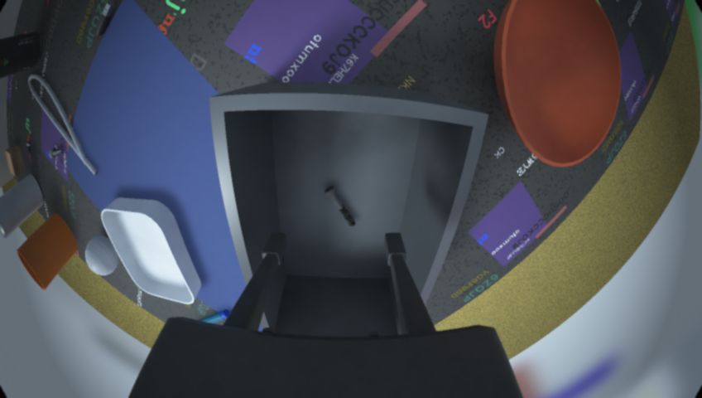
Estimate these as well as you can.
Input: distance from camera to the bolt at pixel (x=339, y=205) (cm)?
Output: Roughly 20.4 cm
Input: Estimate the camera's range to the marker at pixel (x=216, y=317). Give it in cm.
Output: Roughly 29.4 cm
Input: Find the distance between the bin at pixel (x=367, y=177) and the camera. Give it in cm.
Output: Roughly 20.0 cm
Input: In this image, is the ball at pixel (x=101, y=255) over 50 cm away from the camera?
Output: No
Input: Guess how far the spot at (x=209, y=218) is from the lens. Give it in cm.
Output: Roughly 22.1 cm
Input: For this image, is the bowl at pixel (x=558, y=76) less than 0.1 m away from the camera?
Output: No
